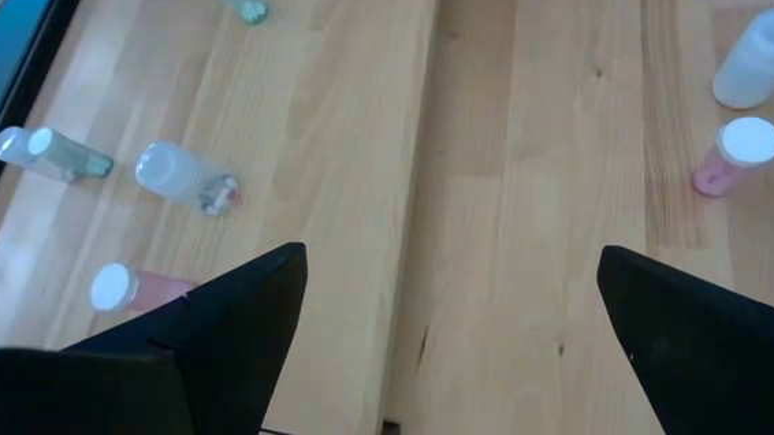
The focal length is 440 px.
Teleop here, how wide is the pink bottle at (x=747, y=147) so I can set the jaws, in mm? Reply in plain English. 26 millimetres or so.
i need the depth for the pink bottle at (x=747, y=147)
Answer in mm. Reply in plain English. Somewhere near 230 millimetres.
